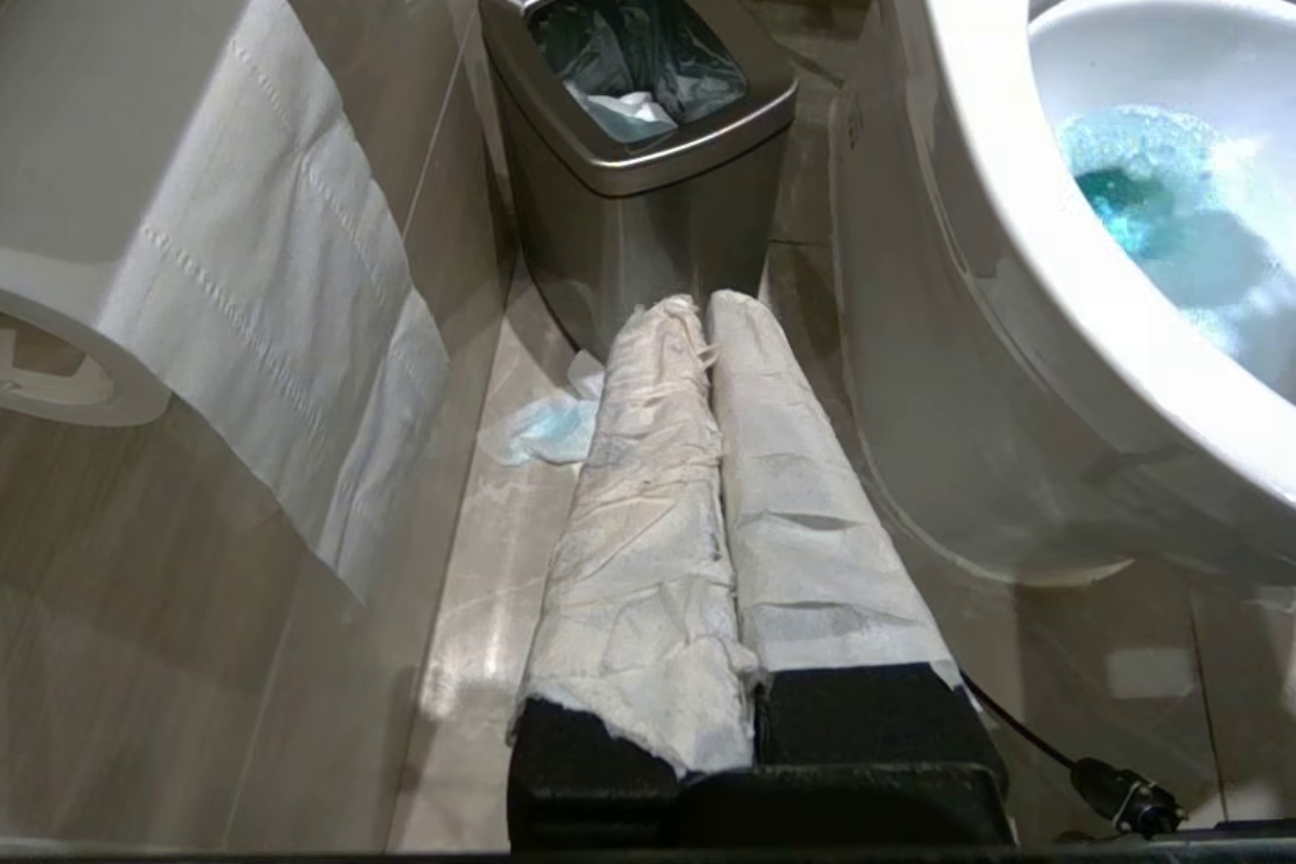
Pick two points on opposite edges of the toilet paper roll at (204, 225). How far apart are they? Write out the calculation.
Actual span: about 11.0 cm
Edges: (103, 425), (304, 31)
Span in pixels = sqrt((304 - 103)^2 + (425 - 31)^2) = 442 px
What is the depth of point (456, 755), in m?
0.703
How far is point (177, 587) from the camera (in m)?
0.378
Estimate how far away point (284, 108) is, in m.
0.228
